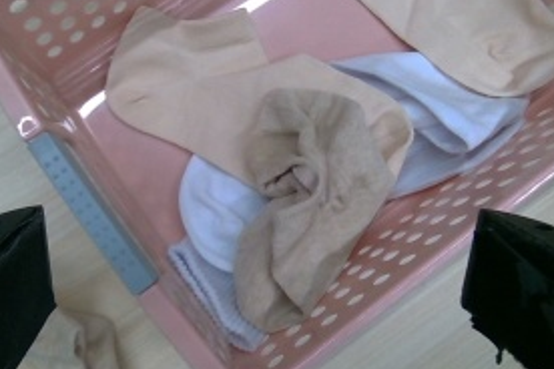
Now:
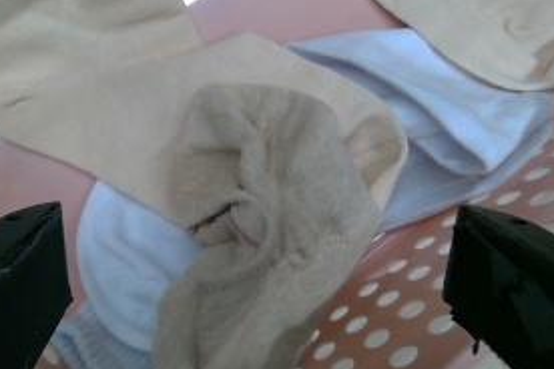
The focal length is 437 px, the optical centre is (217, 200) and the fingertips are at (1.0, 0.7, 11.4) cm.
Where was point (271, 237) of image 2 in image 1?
[320, 187]
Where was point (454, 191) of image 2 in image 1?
[449, 167]
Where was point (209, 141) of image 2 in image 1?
[275, 127]
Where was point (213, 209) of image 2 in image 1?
[280, 170]
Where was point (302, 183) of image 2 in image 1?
[340, 152]
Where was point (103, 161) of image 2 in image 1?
[198, 141]
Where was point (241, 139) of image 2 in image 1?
[299, 125]
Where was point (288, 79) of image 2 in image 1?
[330, 85]
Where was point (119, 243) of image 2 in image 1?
[208, 198]
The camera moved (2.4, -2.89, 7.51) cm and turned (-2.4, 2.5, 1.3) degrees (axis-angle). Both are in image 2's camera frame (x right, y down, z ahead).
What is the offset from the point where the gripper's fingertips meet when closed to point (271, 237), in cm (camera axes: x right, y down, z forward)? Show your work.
In image 1: (320, 187)
Lens distortion: small
Without the rotation = (320, 187) rotated by (2.4, -2.5, -1.3) degrees = (300, 167)
Shift in y = 167 − 237 = -70 px
Pixels from centre = 167 − 200 = -33 px
Depth = (focal length × move down − pixels from centre × move ahead) / shift = (437 × (-2.89) − (-33) × 7.51) / (-70) = (-1262.93 − (-247.83)) / (-70) = -1015.1 / (-70) = 14.5 cm
Right of the camera = (x − centre x) × depth / focal length = (271 − 217) × 14.5 / 437 = 1.8 cm
Down from the camera = (y − centre y) × depth / focal length = (237 − 200) × 14.5 / 437 = 1.2 cm
From the fingertips = (right, down, depth) − fingertips = (1.8, 1.2, 14.5) − (1.0, 0.7, 11.4) = (0.8, 0.5, 3.1) cm
Between the fingers? no
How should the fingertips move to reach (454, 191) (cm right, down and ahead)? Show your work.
In image 1: (449, 167)
Lens distortion: small
Without the rotation = (449, 167) rotated by (2.4, -2.5, -1.3) degrees = (425, 144)
Shift in y = 144 − 191 = -47 px
Pixels from centre = 144 − 200 = -56 px
Depth = (focal length × move down − pixels from centre × move ahead) / shift = (437 × (-2.89) − (-56) × 7.51) / (-47) = (-1262.93 − (-420.56)) / (-47) = -842.37 / (-47) = 17.9 cm
Right of the camera = (x − centre x) × depth / focal length = (454 − 217) × 17.9 / 437 = 9.7 cm
Down from the camera = (y − centre y) × depth / focal length = (191 − 200) × 17.9 / 437 = -0.4 cm
From the fingertips = (right, down, depth) − fingertips = (9.7, -0.4, 17.9) − (1.0, 0.7, 11.4) = (8.7, -1.1, 6.5) cm
Between the fingers? no
